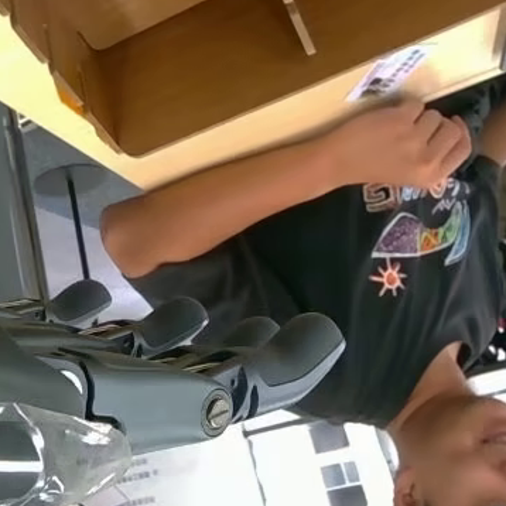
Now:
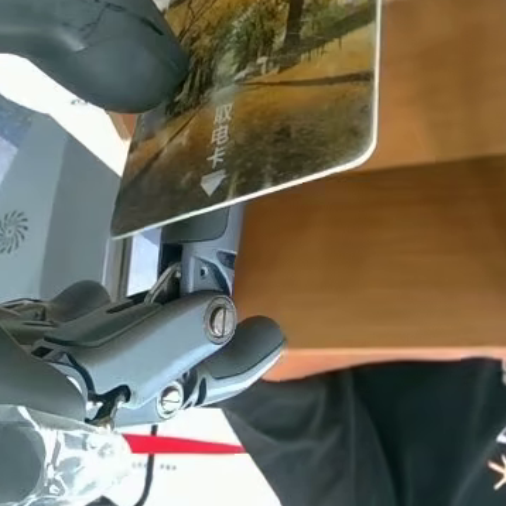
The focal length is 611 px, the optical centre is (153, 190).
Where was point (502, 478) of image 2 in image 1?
[383, 285]
